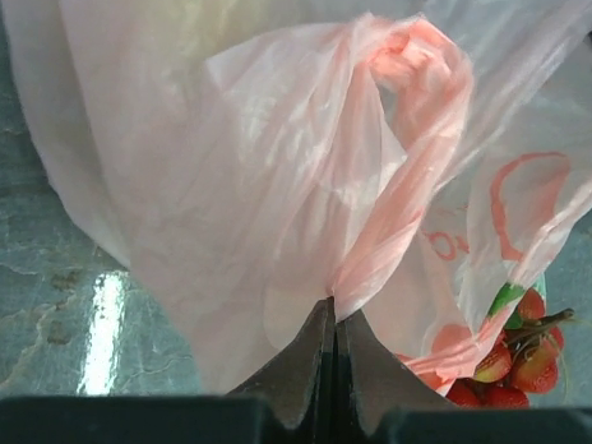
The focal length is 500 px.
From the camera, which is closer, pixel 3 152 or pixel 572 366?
pixel 3 152

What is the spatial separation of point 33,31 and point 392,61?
0.164m

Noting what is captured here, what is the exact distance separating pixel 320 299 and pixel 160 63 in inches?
5.48

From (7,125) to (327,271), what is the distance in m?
0.165

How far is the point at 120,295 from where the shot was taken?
261 millimetres

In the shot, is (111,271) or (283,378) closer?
(283,378)

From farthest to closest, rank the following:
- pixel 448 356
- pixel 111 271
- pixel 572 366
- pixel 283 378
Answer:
pixel 572 366 > pixel 111 271 > pixel 448 356 > pixel 283 378

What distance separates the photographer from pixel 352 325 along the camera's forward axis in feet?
0.397

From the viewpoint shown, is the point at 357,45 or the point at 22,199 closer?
the point at 357,45

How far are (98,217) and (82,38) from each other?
7.9cm

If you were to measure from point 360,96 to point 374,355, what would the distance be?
78mm

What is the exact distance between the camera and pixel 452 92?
0.455 ft

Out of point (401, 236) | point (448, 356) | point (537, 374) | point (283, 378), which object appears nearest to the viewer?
point (283, 378)

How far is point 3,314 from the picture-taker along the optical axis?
23.1cm

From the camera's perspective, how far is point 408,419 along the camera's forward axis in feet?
0.108

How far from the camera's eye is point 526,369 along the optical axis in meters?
0.376

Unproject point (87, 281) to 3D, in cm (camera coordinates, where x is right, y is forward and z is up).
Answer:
(-10.1, 25.1, -2.9)

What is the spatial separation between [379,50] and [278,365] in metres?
0.095

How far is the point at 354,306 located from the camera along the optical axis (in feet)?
0.430

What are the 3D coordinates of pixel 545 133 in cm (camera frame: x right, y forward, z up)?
(11.5, 22.3, 4.1)

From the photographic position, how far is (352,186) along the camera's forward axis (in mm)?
144

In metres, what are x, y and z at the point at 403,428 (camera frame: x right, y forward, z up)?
(0.007, 0.033, -0.014)

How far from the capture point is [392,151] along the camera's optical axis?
0.461ft
